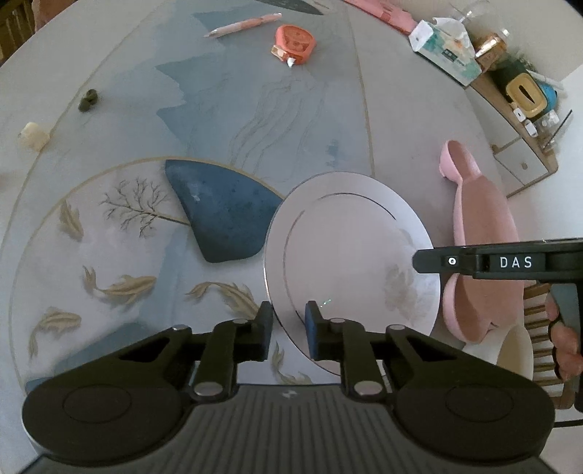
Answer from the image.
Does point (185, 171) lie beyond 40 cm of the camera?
No
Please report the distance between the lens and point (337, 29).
Roughly 34.8 cm
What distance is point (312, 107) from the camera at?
Roughly 25.2 cm
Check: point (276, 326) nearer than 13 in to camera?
Yes
